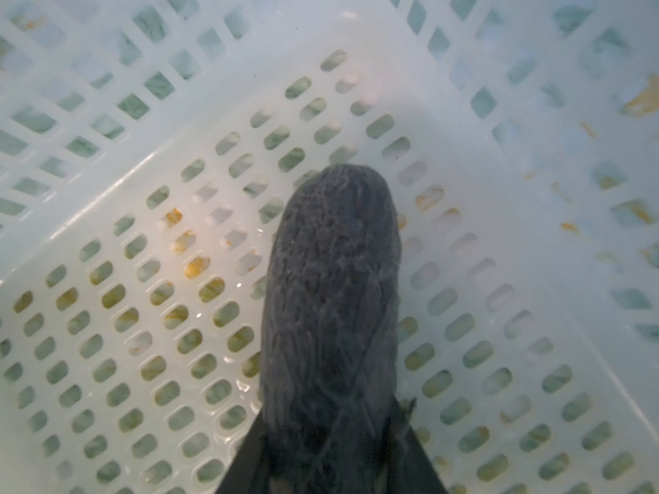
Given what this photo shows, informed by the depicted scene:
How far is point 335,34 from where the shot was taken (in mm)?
103

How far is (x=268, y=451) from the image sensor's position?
0.072 metres

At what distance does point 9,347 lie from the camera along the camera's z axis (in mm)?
111

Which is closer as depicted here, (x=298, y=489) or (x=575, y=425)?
(x=298, y=489)

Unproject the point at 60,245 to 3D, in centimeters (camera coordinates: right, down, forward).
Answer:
(-10.0, -0.1, 11.0)

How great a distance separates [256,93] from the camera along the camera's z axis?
0.347 feet

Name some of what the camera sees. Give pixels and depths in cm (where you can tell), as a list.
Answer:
- white basket (101, 111): 8.9 cm
- dark eggplant (331, 278)

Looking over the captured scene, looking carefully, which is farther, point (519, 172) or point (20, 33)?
point (519, 172)

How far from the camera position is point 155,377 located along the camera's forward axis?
0.108m

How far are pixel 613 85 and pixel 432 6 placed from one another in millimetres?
51

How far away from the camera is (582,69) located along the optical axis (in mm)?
78

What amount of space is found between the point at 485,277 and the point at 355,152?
0.193ft

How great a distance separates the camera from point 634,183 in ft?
0.273

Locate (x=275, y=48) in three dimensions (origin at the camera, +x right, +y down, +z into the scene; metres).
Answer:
(-0.018, -0.063, 0.100)

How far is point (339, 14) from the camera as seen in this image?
100mm

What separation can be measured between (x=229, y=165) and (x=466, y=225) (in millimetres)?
85

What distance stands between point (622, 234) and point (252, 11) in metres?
0.125

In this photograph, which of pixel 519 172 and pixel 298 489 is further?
pixel 519 172
